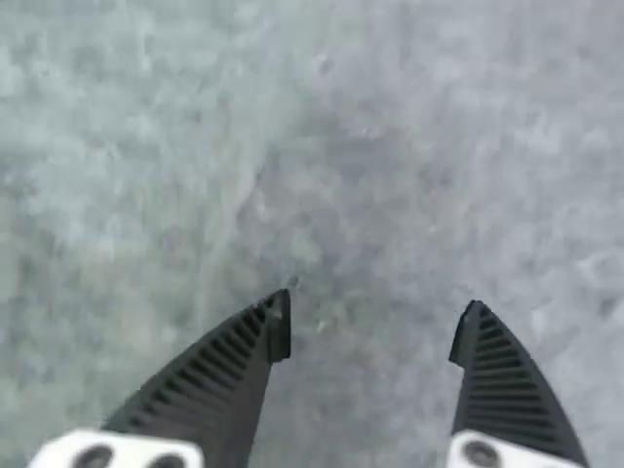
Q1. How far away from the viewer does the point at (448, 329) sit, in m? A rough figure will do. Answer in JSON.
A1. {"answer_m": 0.16}

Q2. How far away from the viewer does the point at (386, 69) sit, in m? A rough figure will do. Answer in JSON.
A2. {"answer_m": 0.17}

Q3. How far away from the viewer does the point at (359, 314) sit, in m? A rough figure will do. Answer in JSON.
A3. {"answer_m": 0.15}

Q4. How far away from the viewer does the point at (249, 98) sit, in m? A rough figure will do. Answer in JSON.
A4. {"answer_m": 0.15}

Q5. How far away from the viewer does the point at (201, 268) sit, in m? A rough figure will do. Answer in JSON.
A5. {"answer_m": 0.14}

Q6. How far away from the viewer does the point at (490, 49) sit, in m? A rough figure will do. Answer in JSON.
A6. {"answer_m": 0.19}

